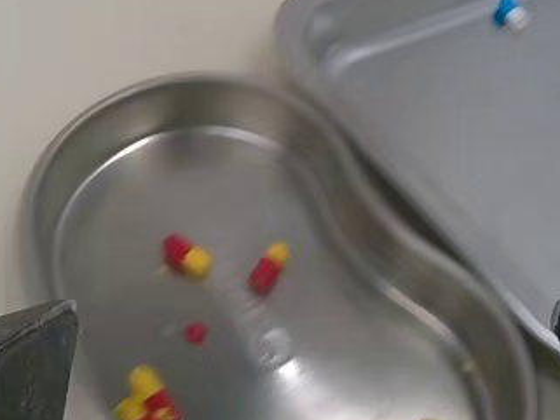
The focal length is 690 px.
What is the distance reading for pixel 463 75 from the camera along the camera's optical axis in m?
0.305

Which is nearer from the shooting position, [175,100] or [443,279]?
[443,279]

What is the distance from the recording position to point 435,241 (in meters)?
0.218

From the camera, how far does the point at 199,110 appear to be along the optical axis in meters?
0.255

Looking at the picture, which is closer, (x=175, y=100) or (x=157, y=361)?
(x=157, y=361)

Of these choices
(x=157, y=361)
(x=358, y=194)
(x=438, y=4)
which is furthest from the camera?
(x=438, y=4)

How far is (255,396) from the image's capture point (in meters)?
0.193

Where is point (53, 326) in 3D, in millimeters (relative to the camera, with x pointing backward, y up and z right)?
(-90, -16, -30)

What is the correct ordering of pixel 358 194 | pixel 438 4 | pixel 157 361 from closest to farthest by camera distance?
1. pixel 157 361
2. pixel 358 194
3. pixel 438 4

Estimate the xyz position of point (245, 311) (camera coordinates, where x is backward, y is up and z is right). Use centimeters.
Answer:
(-21.0, -3.1, -1.1)

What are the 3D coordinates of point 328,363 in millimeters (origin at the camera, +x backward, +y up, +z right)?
(-201, -45, 14)

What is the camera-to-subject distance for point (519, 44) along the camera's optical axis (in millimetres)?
323

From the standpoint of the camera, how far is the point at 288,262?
0.732 feet

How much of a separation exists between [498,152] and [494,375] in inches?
4.33

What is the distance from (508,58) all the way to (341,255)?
0.476 ft

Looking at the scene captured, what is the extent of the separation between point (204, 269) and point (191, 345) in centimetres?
2.6

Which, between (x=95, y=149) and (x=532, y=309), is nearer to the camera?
(x=532, y=309)

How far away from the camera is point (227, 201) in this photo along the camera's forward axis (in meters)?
0.238

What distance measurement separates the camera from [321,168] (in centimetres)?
24.4

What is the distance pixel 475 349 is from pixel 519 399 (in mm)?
23

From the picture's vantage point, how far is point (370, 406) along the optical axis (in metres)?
0.193

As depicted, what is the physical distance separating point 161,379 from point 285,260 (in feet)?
0.184

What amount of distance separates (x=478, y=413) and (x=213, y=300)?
0.277ft
